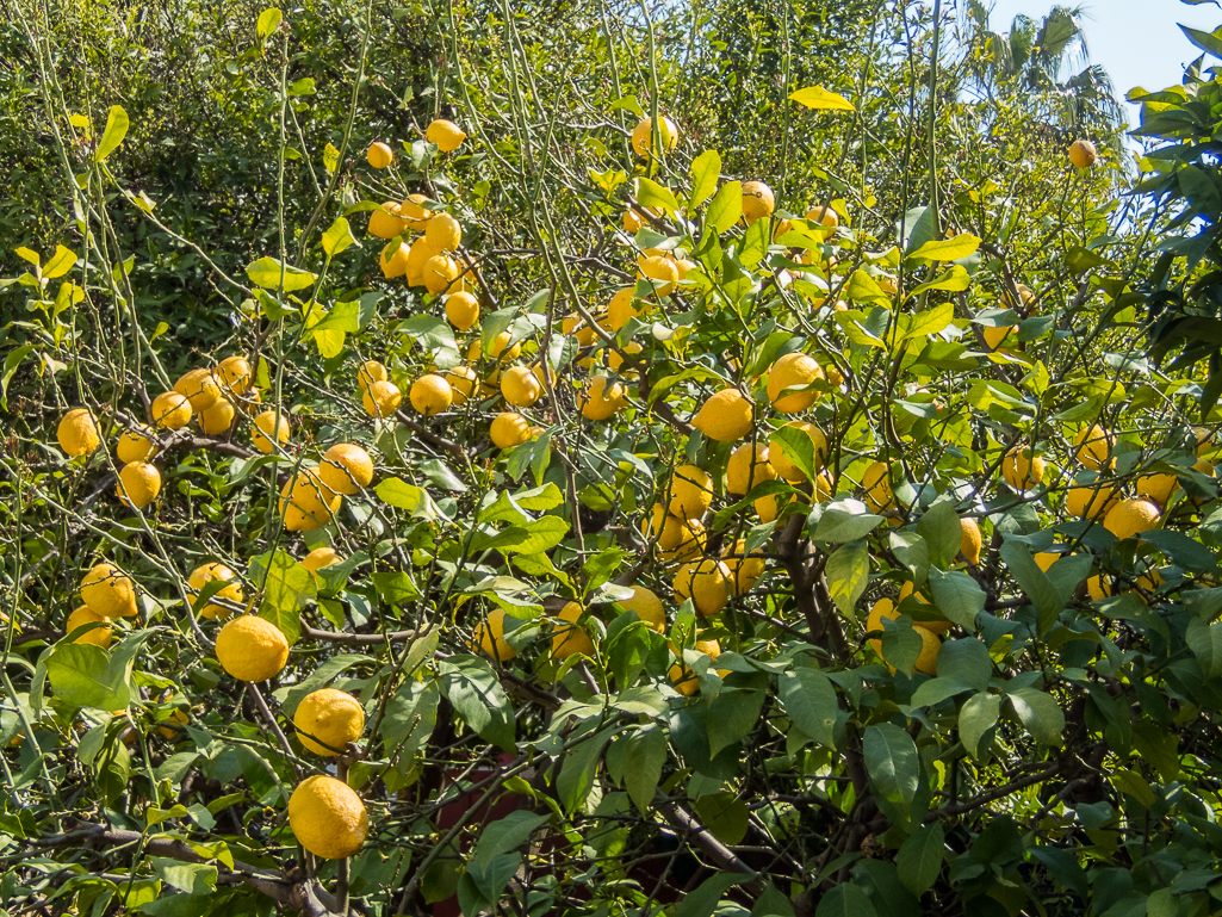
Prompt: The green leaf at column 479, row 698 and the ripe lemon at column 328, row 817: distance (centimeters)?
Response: 15.3

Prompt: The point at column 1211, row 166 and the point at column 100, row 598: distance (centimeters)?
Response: 115.4

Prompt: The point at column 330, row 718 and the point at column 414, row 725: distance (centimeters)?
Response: 6.9

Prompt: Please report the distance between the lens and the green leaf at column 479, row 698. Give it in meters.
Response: 1.157

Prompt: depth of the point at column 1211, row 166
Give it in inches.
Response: 50.1

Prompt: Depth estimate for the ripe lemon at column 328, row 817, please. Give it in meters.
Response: 1.095

